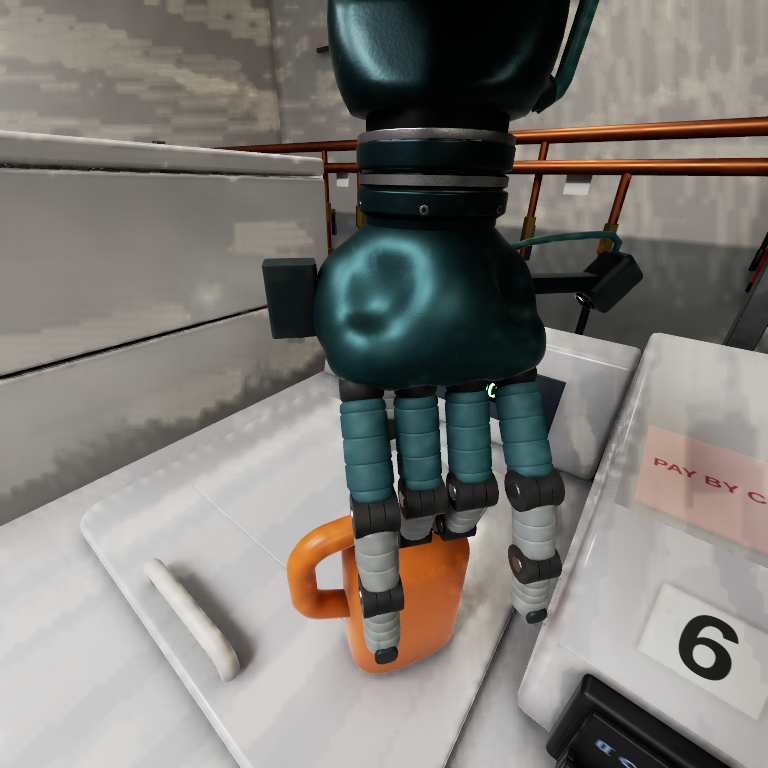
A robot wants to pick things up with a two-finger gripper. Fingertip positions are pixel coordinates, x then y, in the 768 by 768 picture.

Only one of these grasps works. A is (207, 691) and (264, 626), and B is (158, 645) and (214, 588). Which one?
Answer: B

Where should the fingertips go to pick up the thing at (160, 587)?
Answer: [[168, 637], [211, 601]]

